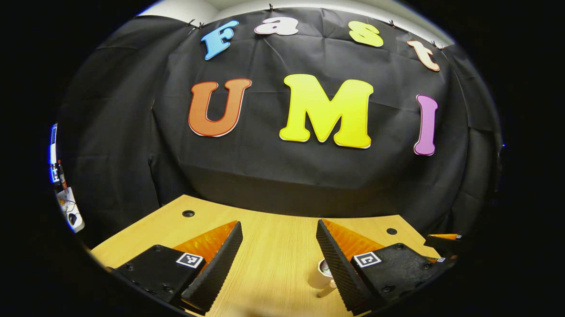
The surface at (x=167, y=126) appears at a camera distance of 22.3 in.
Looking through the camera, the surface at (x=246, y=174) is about 22.8 in away.
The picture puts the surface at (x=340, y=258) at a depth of 2.8 in.
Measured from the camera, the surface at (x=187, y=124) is 22.4 in away.
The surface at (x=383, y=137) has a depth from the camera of 21.0 in.
